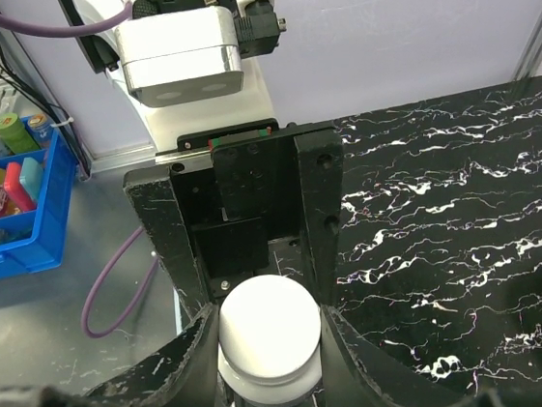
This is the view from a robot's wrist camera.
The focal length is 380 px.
1. 32 centimetres: is the spot at (489, 147) farther than that from the camera? Yes or no?
Yes.
2. Of the spot at (16, 307) and the spot at (186, 223), which is a longer way from the camera?
The spot at (16, 307).
3. How far would I have to move to get from the spot at (64, 53) to the spot at (367, 305) in a straight line?
60.6 centimetres.
4. Which is nearer in depth, the spot at (414, 55) or the spot at (213, 216)?
The spot at (213, 216).
5. Quick one: depth of the spot at (367, 305)?
53.5 centimetres.
